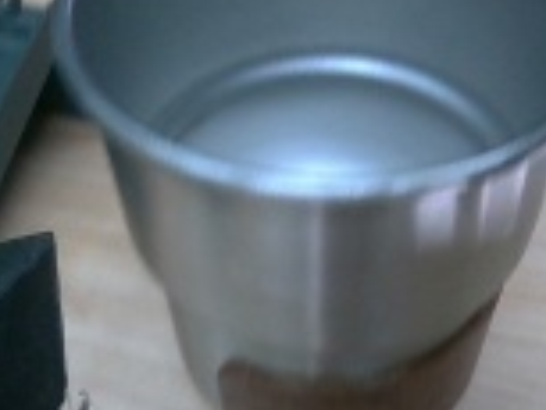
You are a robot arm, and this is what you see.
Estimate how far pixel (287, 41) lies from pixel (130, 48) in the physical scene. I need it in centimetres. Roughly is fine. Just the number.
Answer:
3
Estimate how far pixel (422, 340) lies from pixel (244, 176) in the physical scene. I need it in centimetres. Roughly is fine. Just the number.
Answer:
5
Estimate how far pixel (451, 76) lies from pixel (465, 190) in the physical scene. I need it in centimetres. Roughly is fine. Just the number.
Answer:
6
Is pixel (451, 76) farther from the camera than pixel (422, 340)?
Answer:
Yes
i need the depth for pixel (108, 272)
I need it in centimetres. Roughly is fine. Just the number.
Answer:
18
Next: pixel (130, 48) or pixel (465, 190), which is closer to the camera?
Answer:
pixel (465, 190)
